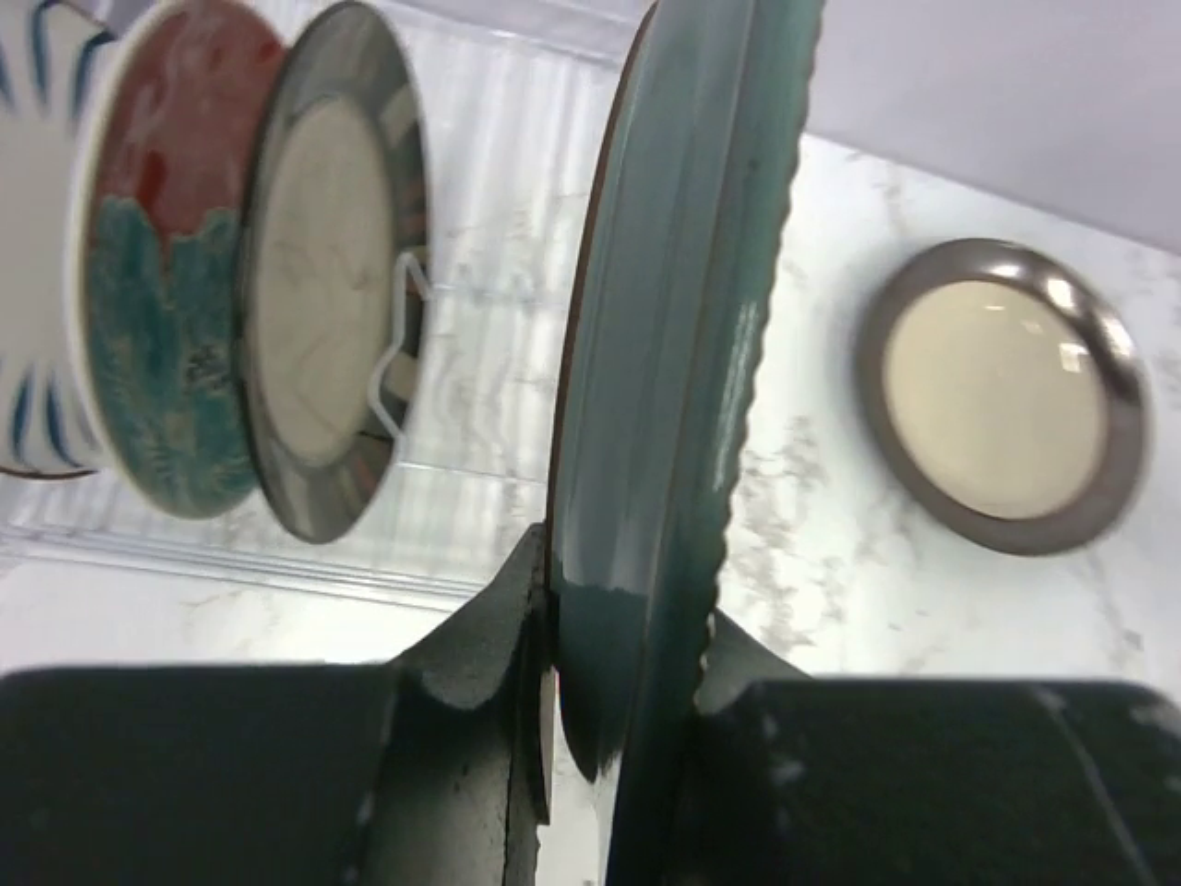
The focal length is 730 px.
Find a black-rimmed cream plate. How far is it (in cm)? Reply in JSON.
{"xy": [999, 370], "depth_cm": 52.2}
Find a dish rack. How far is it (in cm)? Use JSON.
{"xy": [519, 78], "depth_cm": 49.9}
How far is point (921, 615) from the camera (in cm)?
47.0
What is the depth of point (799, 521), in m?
0.47
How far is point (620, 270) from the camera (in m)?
0.08
